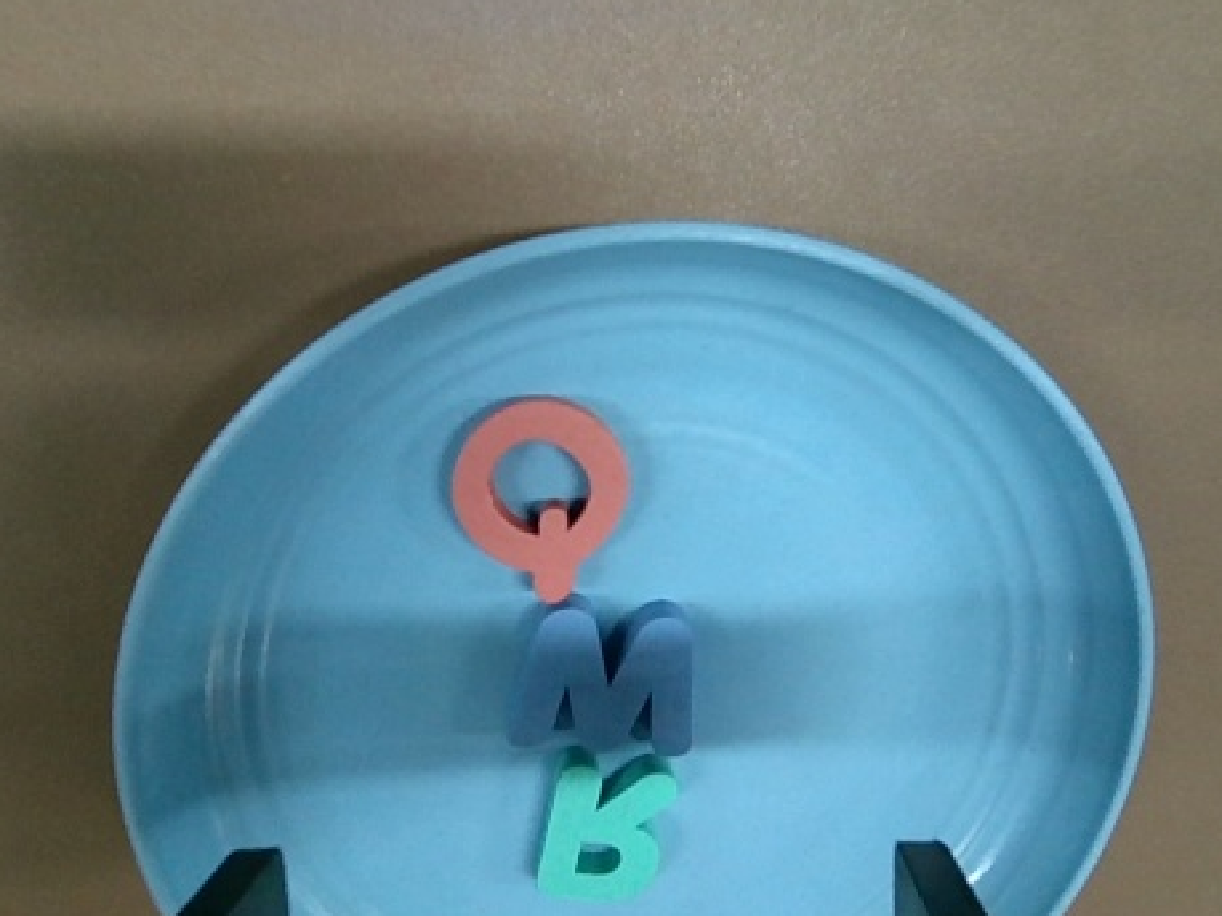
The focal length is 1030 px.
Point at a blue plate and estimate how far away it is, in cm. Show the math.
Pixel: (877, 507)
Opposite edges: (118, 671), (1148, 671)
Size in pixels = 1148 − 118 = 1030 px
Actual size ≈ 19.2 cm
Depth = focal length × actual size ÷ size in pixels = 1030 × 19.2 ÷ 1030 = 19.2 cm
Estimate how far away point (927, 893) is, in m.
0.131
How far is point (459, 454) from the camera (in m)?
0.192
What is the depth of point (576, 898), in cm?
21.9
